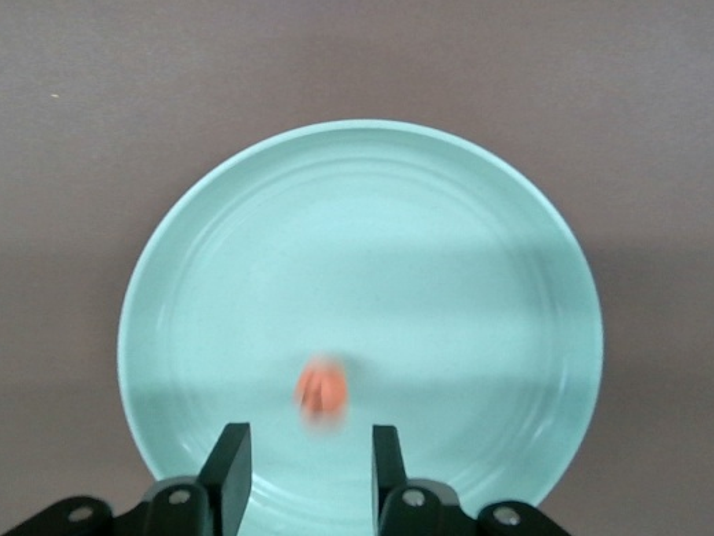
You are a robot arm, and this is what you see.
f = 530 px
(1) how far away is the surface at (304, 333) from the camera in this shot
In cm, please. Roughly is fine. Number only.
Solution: 24
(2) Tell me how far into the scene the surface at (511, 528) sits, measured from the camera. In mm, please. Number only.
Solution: 105
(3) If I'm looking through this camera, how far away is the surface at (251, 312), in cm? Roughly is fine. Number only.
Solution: 23
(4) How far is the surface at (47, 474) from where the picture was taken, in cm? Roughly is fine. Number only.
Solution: 25
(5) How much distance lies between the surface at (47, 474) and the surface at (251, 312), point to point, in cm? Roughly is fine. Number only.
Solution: 13
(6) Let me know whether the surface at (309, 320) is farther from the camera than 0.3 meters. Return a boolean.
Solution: false
